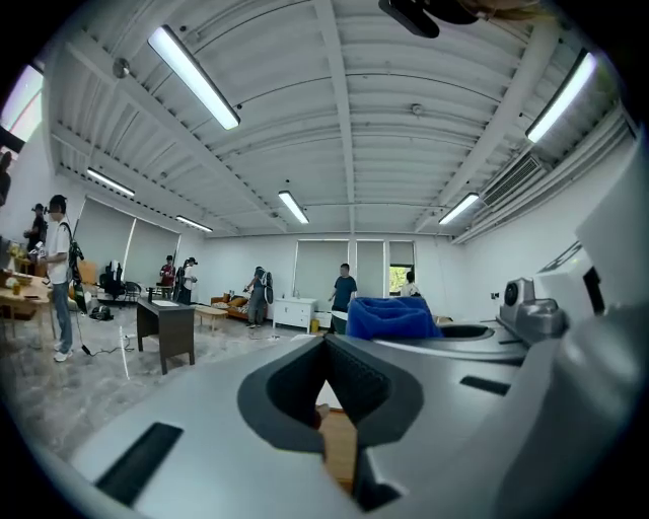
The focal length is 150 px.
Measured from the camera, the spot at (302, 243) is 4.62 metres away.
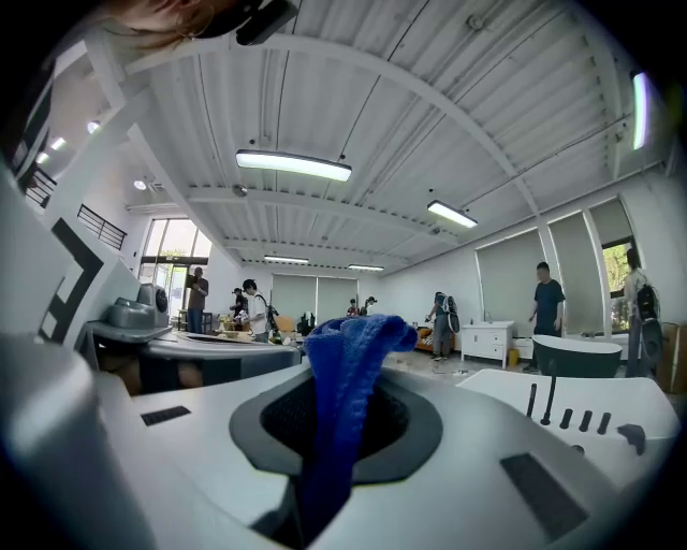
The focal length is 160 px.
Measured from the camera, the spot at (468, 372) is 2.22 metres away.
